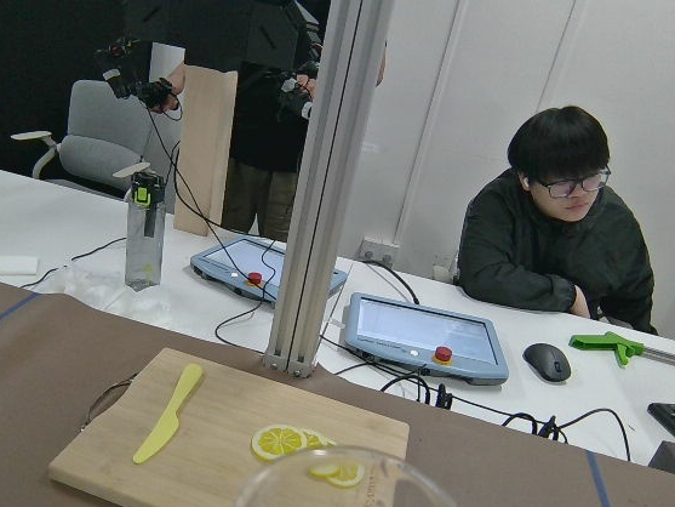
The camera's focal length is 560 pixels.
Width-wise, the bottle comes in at 2.5in.
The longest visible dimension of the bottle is 8.8in.
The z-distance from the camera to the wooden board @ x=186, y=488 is 21.2in.
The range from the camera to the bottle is 39.5in.
